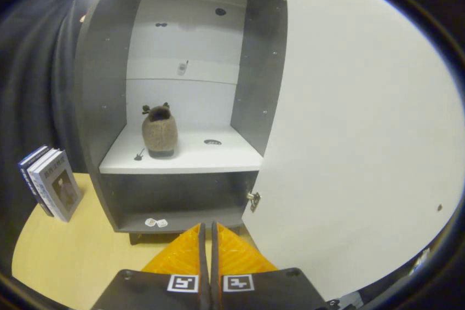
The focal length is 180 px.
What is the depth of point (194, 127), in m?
0.517
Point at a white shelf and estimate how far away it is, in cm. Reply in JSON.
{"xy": [206, 159], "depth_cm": 34.3}
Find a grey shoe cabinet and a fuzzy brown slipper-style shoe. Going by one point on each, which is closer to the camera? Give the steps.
Grey shoe cabinet: at (97, 90), depth ≈ 24.3 cm
Fuzzy brown slipper-style shoe: at (159, 130), depth ≈ 30.3 cm
Compare the depths: 24.3 < 30.3
Answer: grey shoe cabinet
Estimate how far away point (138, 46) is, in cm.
38.7
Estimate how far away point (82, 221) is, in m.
0.450
